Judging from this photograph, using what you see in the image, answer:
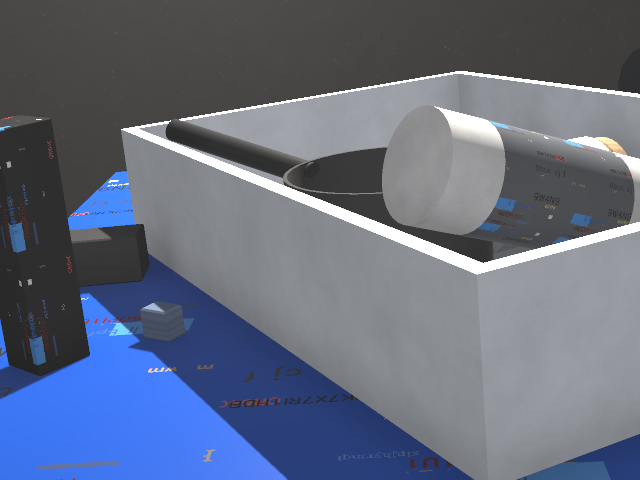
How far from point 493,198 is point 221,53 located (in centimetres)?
273.4

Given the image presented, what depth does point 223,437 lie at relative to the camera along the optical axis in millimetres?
656

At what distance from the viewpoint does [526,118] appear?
1108mm

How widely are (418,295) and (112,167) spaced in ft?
9.303

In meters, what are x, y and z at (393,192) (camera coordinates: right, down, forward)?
(0.047, -0.030, 0.689)

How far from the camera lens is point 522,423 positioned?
0.568 m

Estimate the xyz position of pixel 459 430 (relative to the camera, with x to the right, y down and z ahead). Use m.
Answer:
(0.075, 0.103, 0.582)

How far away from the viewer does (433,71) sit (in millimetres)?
3455

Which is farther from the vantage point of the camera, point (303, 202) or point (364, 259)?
point (303, 202)

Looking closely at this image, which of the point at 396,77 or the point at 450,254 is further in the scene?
the point at 396,77

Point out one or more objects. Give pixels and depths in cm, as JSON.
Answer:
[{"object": "box", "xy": [36, 253], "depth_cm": 76.1}]

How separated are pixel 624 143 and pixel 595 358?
45.0cm

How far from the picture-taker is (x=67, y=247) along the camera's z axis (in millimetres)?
780

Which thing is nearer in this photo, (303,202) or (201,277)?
(303,202)

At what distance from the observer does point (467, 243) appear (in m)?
0.834

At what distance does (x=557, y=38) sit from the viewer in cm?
351.0

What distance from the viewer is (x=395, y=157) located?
69.3 cm

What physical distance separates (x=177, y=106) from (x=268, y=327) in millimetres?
2589
